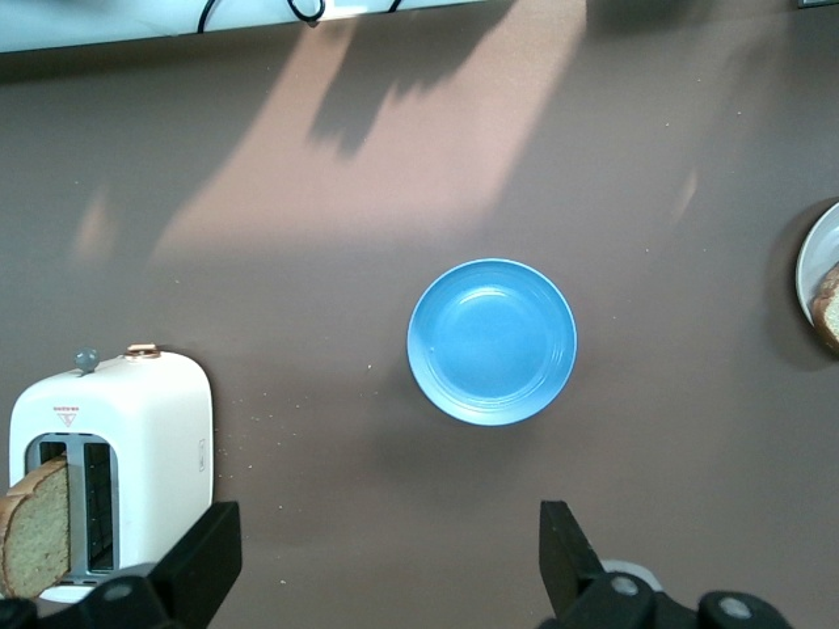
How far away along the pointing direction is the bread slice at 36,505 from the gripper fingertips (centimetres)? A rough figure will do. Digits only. 27
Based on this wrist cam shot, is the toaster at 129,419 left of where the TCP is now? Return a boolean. true
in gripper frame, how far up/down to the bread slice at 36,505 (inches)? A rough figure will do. 5 down
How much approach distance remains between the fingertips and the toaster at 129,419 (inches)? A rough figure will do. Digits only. 12
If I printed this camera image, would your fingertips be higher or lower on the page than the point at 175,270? lower
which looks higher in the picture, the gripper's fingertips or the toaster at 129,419 the toaster at 129,419
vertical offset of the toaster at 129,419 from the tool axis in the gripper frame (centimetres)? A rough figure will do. 6 down
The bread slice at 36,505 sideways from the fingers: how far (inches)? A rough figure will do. 13 to the left
